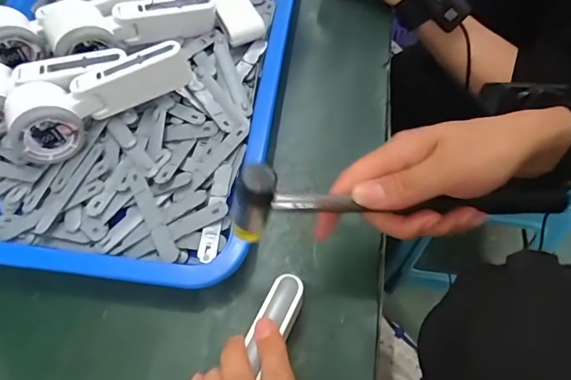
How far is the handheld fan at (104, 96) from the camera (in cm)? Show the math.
Opposite edges: (6, 134), (191, 71)
Actual size ≈ 18.0 cm
Size in the image = √((191 - 6)² + (134 - 71)²) = 195 px
Focal length ≈ 440 px
Depth = focal length · actual size / size in the image = 440 · 18.0 / 195 = 40.6 cm
